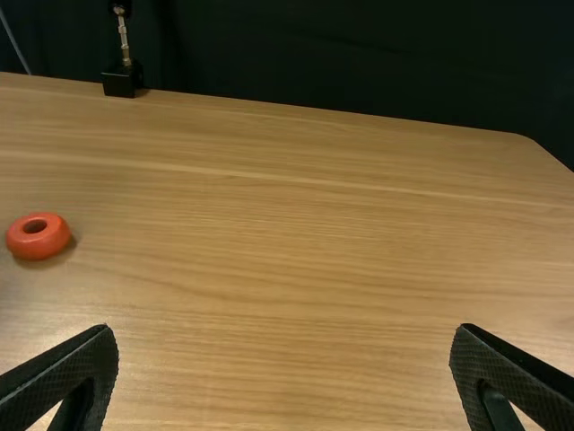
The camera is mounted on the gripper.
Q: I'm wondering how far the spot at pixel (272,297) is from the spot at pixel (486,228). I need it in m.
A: Around 0.265 meters
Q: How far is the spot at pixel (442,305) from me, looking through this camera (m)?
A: Around 0.292 meters
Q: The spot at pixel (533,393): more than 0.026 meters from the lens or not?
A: Yes
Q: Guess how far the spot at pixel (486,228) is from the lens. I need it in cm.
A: Around 38.6 centimeters
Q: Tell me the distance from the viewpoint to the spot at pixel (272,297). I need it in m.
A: Around 0.277 meters
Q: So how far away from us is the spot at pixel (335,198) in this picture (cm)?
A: Around 39.6 centimeters
